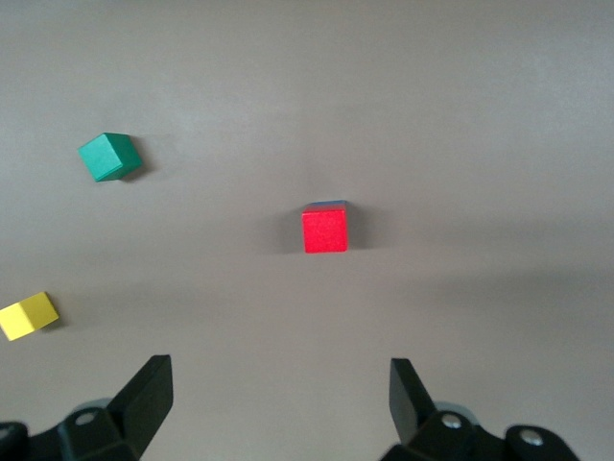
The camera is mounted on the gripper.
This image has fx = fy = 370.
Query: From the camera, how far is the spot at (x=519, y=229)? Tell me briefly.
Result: The estimated depth of the spot at (x=519, y=229) from the camera is 49.3 cm.
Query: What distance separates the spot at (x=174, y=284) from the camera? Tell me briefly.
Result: The distance between the lens and the spot at (x=174, y=284) is 56.8 cm.
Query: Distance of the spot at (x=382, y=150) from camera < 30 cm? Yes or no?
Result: no
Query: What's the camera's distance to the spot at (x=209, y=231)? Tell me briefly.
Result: The distance from the camera to the spot at (x=209, y=231) is 54.5 cm.
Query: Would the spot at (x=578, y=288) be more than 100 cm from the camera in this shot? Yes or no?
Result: no
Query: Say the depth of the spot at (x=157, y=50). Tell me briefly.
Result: From the lens, the spot at (x=157, y=50) is about 50.2 cm away.
